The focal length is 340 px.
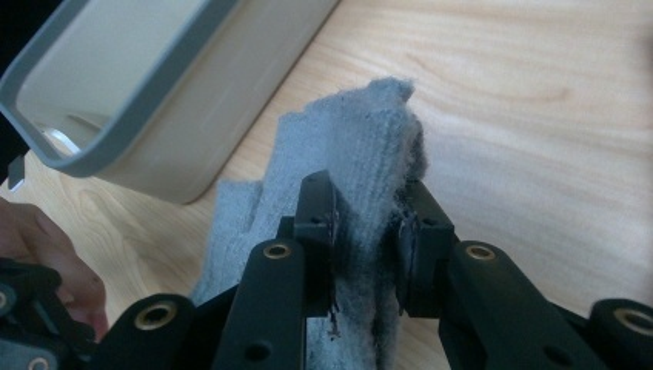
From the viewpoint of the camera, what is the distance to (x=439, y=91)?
20.7cm

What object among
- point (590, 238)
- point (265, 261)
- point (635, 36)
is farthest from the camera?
point (635, 36)

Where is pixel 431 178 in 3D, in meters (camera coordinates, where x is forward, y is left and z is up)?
(0.187, -0.060, 0.004)

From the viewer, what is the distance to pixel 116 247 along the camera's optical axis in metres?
0.269

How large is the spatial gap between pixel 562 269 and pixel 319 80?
19.0cm

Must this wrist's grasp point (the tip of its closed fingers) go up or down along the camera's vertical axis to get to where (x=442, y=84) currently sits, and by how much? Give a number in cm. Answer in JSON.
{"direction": "up", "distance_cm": 7.2}

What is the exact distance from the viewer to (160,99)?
18.8 cm

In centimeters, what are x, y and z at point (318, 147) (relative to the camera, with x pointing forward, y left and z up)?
(12.2, 0.3, 1.4)

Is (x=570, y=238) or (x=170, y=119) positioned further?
(x=170, y=119)

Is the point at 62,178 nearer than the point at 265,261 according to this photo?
No

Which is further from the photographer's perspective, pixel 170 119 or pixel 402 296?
pixel 170 119

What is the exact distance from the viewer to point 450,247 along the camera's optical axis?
0.075 metres

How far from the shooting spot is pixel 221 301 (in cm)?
6.6

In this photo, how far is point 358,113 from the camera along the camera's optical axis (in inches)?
3.93

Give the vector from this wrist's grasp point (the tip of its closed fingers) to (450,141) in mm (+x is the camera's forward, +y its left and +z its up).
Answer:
(79, -63, 34)

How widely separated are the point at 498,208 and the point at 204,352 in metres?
0.153

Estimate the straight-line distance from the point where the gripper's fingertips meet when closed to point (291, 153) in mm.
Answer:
39

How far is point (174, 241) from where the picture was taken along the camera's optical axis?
246 millimetres

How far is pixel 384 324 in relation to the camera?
0.298 feet

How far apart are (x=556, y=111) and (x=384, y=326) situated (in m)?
0.155

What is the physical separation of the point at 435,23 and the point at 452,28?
0.013 metres

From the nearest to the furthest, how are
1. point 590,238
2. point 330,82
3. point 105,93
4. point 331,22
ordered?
point 590,238 → point 330,82 → point 331,22 → point 105,93

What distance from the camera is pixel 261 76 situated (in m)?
0.243

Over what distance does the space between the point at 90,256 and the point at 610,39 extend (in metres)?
0.389

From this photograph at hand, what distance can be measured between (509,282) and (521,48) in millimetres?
185

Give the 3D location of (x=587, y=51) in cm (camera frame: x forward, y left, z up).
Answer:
(18.0, -14.2, 7.3)

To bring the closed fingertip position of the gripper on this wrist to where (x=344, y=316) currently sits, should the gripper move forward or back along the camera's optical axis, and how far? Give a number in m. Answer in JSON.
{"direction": "back", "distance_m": 0.023}
